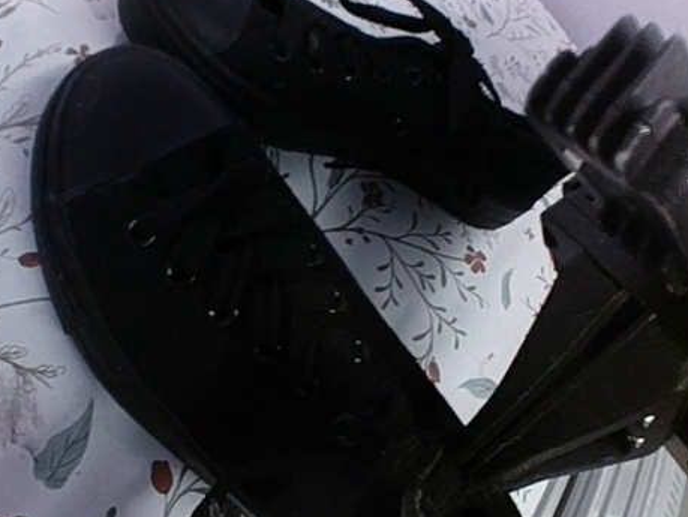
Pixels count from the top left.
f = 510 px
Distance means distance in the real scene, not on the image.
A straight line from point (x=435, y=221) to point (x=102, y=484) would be 0.21 m long.
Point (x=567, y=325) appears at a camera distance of 0.13 m.
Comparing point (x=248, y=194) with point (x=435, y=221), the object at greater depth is point (x=435, y=221).
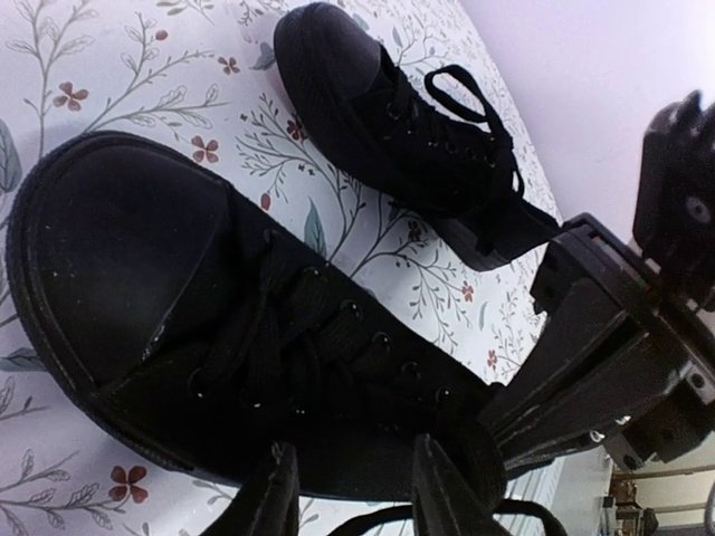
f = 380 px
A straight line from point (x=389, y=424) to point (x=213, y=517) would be 0.07 m long.
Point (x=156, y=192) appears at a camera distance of 0.09 m.
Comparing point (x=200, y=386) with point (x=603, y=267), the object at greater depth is point (x=603, y=267).
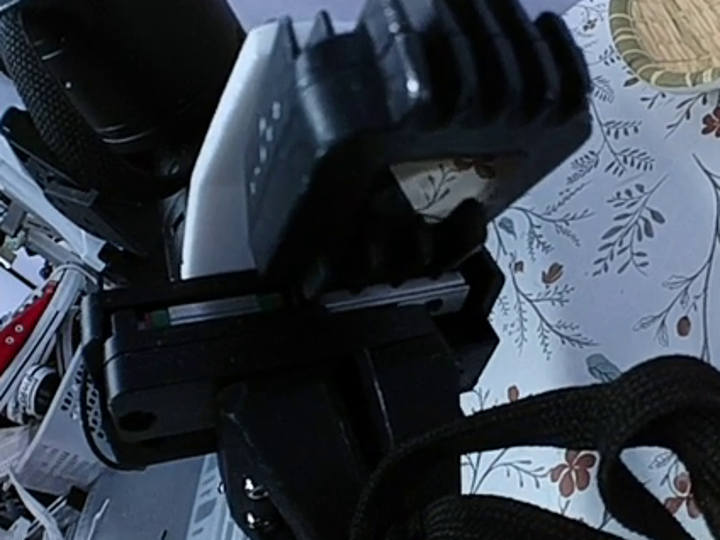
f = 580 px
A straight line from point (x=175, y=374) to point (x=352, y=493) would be 0.04 m long.
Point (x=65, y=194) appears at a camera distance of 0.20 m.
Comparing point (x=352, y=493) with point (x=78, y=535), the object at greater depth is point (x=78, y=535).
